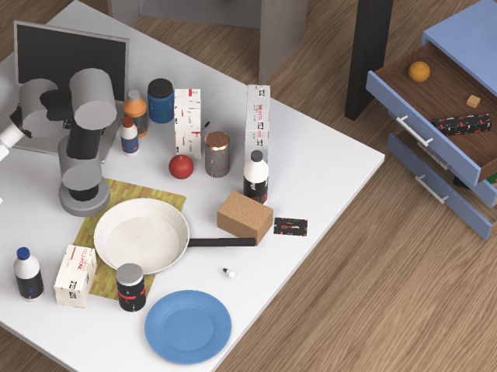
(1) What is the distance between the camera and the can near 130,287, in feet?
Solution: 9
